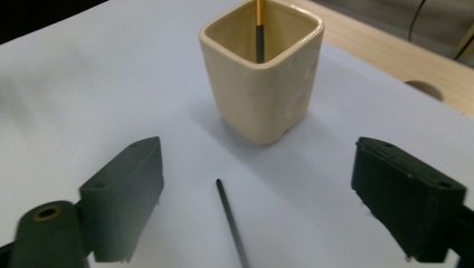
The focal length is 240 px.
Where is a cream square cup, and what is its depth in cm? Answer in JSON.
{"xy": [262, 92], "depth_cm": 18.7}
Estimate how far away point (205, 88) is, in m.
0.32
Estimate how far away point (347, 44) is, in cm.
36.4
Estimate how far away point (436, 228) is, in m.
0.07
